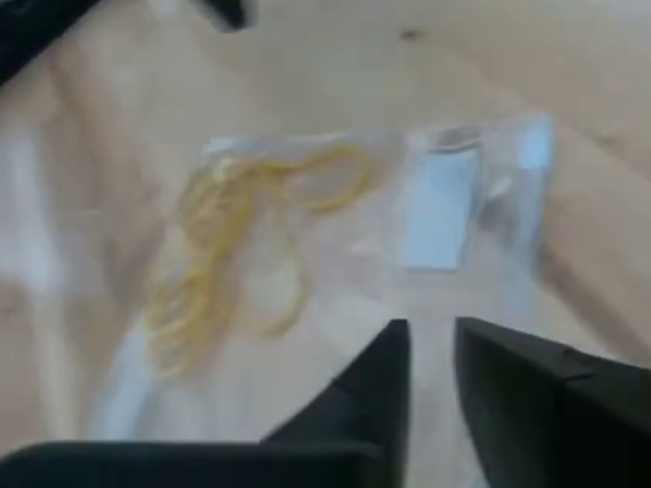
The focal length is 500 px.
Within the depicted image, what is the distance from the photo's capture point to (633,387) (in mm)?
55

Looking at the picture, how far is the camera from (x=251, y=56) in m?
0.26

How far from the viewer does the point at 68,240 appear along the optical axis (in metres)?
0.27

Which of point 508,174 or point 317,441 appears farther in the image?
point 508,174

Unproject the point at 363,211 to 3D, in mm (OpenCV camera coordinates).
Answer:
(14, -12, 182)

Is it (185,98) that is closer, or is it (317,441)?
(317,441)

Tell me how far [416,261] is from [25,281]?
211mm

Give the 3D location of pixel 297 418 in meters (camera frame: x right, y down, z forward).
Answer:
(-0.004, 0.023, 0.067)

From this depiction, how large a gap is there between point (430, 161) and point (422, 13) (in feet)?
0.27

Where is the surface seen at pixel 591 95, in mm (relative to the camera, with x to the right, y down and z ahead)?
(89, -49, 156)

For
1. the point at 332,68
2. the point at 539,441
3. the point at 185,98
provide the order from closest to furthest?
the point at 539,441 < the point at 332,68 < the point at 185,98

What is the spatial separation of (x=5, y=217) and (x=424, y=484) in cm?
29.0

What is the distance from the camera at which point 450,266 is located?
154mm

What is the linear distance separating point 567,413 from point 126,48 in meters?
0.35

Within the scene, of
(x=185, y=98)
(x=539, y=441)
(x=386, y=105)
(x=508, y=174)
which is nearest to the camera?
(x=539, y=441)

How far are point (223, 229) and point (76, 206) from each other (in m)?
0.11

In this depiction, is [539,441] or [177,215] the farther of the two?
[177,215]

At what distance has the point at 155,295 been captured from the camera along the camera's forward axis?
216 mm

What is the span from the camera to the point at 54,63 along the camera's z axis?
385 mm

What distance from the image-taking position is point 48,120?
344mm

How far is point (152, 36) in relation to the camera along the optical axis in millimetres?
329

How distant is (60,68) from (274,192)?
10.02 inches

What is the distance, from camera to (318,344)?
16.6 cm
